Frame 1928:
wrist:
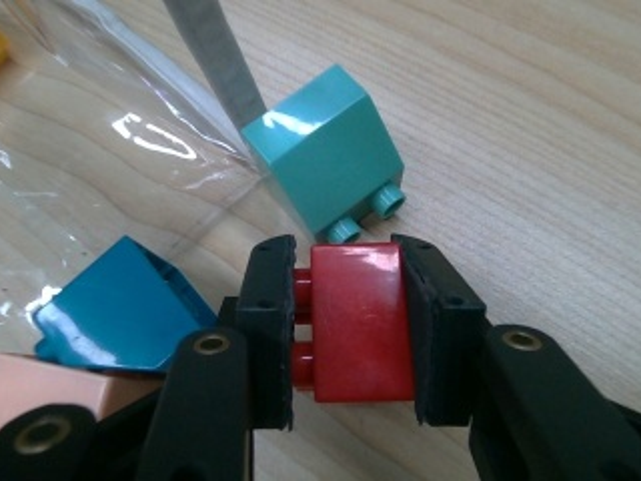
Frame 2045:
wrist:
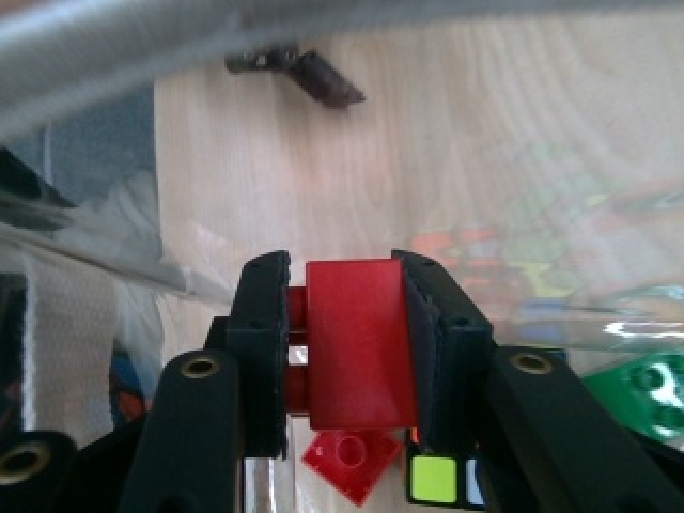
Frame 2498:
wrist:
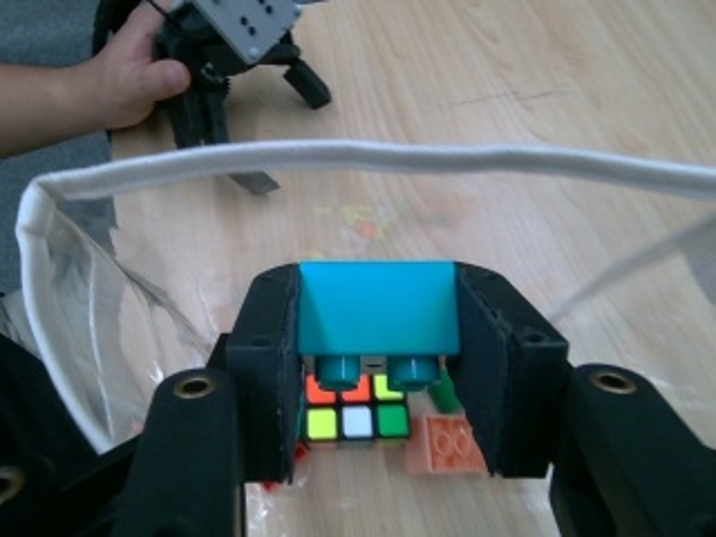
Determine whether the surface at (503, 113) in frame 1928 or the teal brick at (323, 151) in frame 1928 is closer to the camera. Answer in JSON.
{"answer": "teal brick at (323, 151) in frame 1928"}
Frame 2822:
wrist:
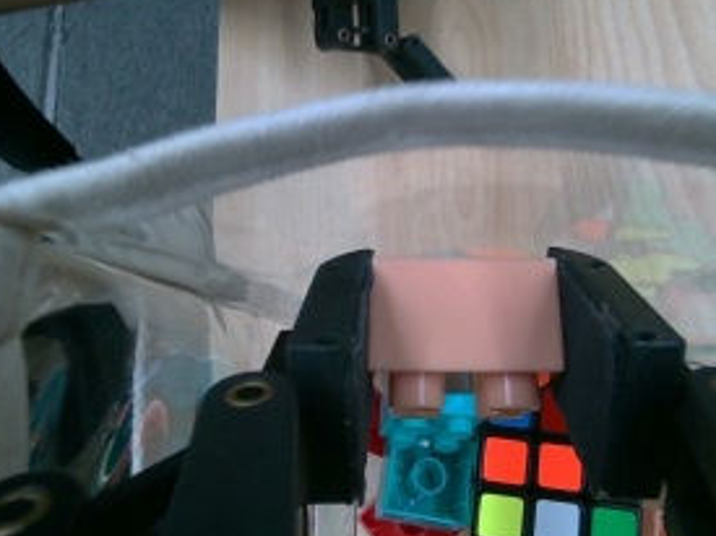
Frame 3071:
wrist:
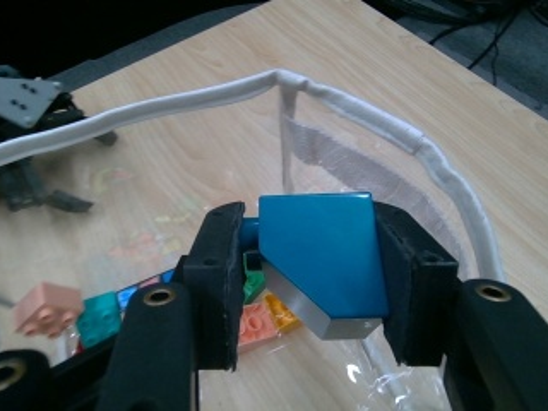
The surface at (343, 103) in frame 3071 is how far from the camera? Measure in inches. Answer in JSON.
{"answer_in": 7.0}
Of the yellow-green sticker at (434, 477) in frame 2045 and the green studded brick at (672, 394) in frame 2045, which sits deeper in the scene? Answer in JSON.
{"answer": "green studded brick"}
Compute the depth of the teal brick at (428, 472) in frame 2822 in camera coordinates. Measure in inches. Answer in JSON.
{"answer_in": 8.1}
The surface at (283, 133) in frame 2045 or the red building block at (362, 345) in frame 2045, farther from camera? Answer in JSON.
{"answer": "surface at (283, 133) in frame 2045"}
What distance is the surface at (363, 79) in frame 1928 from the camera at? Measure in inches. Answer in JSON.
{"answer_in": 5.8}
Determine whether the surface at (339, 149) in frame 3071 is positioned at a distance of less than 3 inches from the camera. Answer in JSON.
{"answer": false}
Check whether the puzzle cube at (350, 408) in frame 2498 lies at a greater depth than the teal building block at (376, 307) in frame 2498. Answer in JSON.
{"answer": true}
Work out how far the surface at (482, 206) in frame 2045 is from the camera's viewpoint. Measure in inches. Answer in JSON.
{"answer_in": 9.6}
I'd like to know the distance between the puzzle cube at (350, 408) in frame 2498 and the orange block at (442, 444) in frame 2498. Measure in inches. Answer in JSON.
{"answer_in": 2.6}
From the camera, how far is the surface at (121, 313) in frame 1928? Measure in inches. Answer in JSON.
{"answer_in": 3.8}
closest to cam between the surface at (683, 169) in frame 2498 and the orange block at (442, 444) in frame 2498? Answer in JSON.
{"answer": "surface at (683, 169) in frame 2498"}
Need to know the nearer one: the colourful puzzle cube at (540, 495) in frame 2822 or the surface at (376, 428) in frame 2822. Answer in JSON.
{"answer": "colourful puzzle cube at (540, 495) in frame 2822"}
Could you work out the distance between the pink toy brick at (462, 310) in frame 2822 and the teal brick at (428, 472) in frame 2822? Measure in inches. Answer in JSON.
{"answer_in": 5.2}
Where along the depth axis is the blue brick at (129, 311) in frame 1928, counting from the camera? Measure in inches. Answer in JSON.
{"answer_in": 3.8}
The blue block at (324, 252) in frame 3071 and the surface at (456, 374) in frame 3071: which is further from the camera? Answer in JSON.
{"answer": "blue block at (324, 252) in frame 3071"}
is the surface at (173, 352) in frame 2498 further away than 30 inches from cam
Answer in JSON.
{"answer": false}
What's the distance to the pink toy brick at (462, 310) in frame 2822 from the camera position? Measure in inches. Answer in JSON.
{"answer_in": 3.6}
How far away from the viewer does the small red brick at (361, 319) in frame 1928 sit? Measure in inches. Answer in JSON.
{"answer_in": 3.3}
